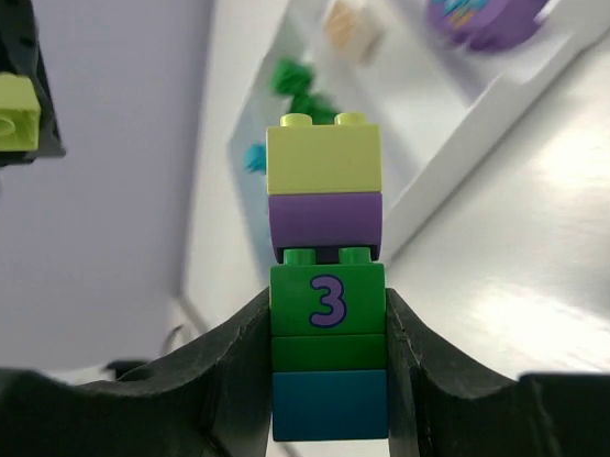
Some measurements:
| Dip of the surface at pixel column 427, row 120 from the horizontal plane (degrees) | 1° |
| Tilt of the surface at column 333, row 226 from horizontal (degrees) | 61° |
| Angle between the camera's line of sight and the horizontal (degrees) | 29° |
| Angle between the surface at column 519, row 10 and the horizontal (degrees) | 89° |
